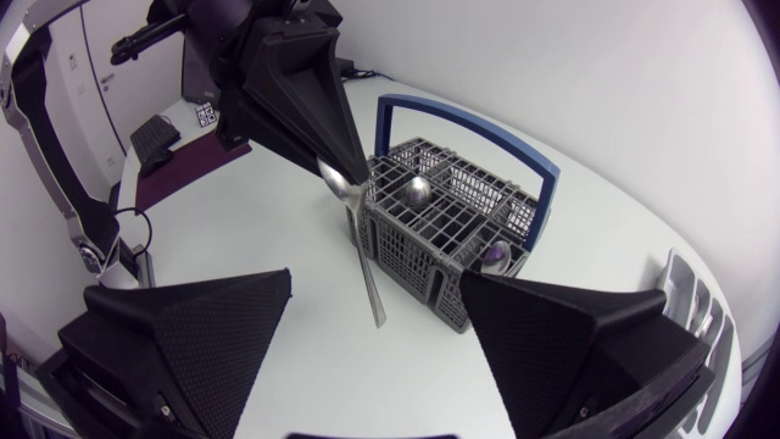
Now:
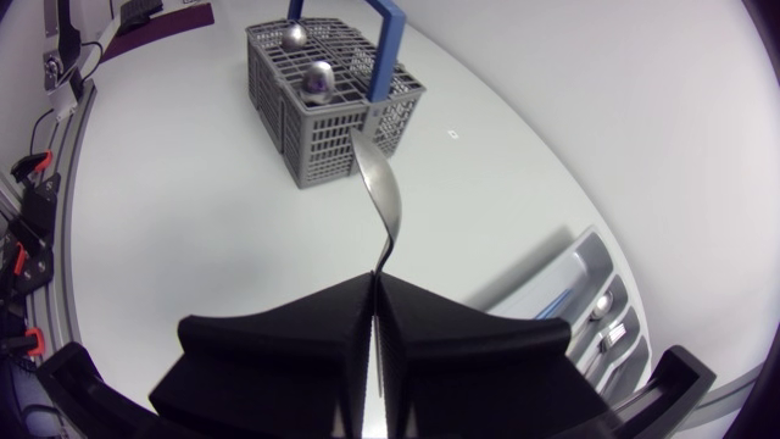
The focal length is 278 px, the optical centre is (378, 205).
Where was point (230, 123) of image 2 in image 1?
[351, 282]
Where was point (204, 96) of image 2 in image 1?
[298, 253]
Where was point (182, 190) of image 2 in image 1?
[339, 374]
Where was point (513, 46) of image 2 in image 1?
[554, 95]
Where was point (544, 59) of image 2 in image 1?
[586, 100]
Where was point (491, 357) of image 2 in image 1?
on the gripper
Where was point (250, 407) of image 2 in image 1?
on the gripper
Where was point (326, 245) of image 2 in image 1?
hidden
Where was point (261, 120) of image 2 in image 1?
[384, 271]
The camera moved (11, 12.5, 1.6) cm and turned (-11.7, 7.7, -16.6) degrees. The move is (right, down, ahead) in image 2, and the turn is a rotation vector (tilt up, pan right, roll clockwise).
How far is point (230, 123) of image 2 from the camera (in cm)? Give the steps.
Match in image 1: (351, 282)
Lens distortion: too large to triangulate
Estimated depth ≈ 34.5 cm
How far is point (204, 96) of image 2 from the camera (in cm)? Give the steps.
Match in image 1: (298, 253)
Lens distortion: too large to triangulate
Estimated depth ≈ 36.2 cm
